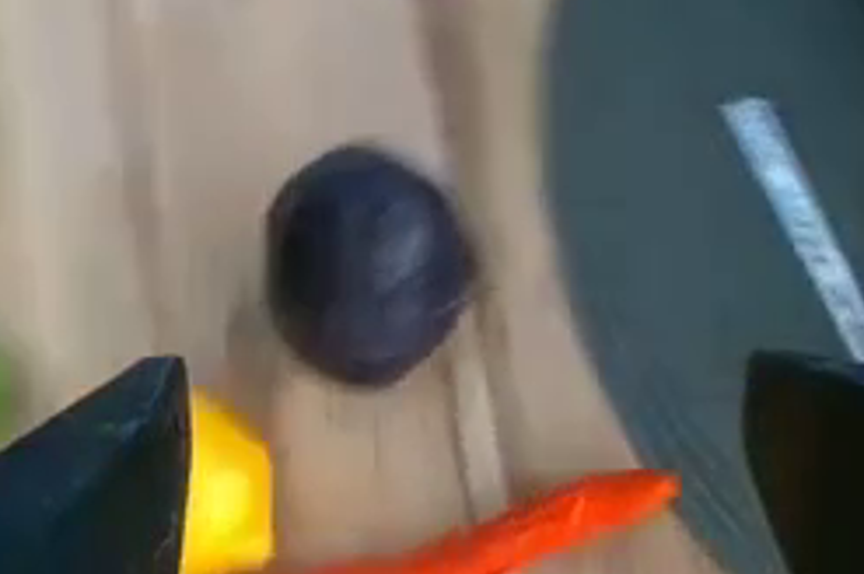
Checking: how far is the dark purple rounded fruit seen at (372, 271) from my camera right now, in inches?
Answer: Relative to the camera, the dark purple rounded fruit seen at (372, 271) sits at a depth of 11.3 in.
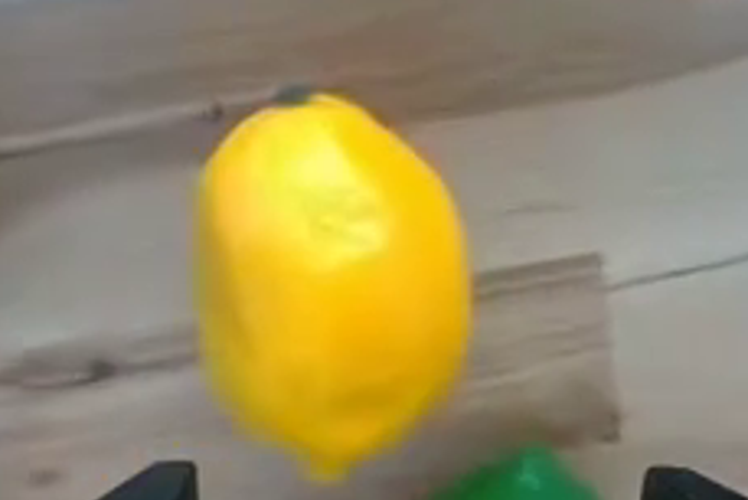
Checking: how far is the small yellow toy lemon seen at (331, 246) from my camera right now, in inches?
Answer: Relative to the camera, the small yellow toy lemon seen at (331, 246) sits at a depth of 6.8 in.
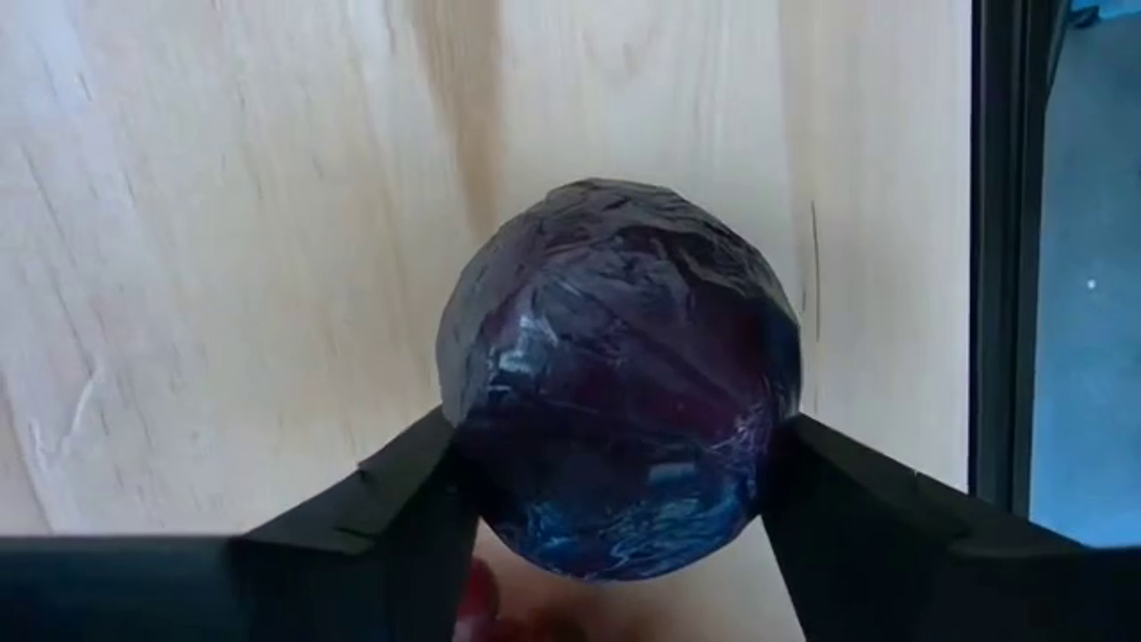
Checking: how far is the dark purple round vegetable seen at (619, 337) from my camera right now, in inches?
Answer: Relative to the camera, the dark purple round vegetable seen at (619, 337) sits at a depth of 3.0 in.
